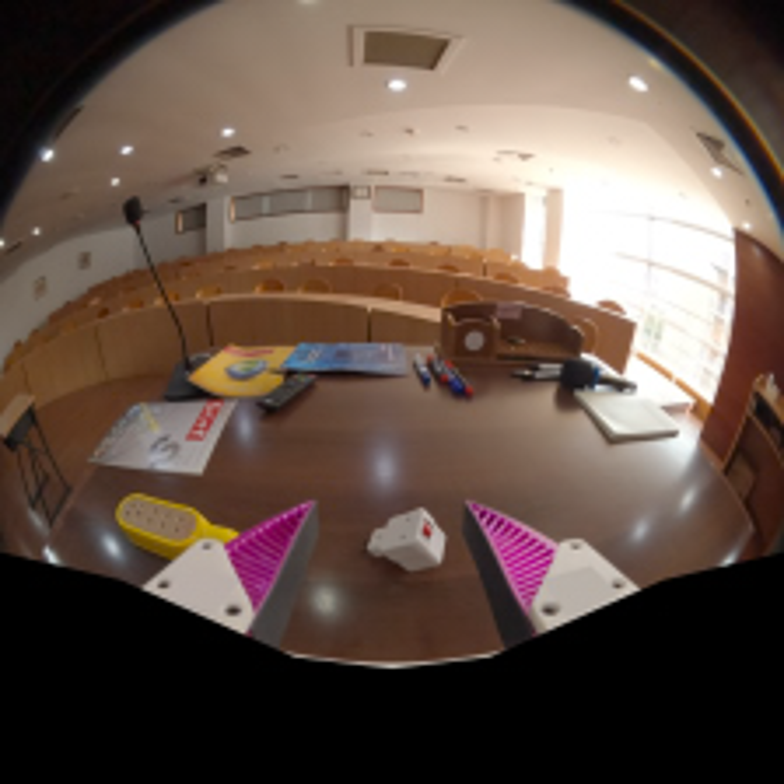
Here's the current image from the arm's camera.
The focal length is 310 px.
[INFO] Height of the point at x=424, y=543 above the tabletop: 51 millimetres
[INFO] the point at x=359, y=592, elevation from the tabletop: 0 millimetres
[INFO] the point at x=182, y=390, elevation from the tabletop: 19 millimetres
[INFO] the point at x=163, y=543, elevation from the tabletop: 34 millimetres
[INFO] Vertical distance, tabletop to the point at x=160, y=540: 36 millimetres
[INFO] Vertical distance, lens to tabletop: 278 millimetres
